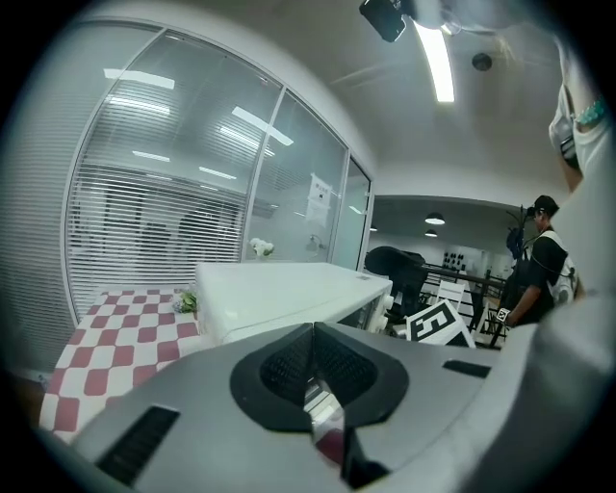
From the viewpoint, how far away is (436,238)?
449.4 centimetres

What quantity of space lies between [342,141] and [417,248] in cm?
538.3

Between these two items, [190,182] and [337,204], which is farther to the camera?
[337,204]

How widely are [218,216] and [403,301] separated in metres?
1.990

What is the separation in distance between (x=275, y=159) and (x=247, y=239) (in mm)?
617

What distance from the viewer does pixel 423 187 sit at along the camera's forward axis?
72.63 inches

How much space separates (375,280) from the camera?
34.8 centimetres

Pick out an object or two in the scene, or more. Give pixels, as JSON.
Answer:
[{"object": "person", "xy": [539, 259]}]

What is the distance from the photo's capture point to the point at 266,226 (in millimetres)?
1013

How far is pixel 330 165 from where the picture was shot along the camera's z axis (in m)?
1.413

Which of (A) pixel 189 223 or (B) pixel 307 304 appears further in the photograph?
(A) pixel 189 223

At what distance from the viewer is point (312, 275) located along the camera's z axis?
0.323m

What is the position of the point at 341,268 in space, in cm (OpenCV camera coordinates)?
(10.6, 6.9, 46.7)

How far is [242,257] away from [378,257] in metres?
0.790

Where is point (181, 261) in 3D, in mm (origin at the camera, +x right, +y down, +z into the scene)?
(-700, 78, 647)

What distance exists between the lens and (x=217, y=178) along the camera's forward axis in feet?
2.364

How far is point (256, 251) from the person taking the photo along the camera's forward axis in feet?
2.287

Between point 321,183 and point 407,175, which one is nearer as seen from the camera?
point 321,183
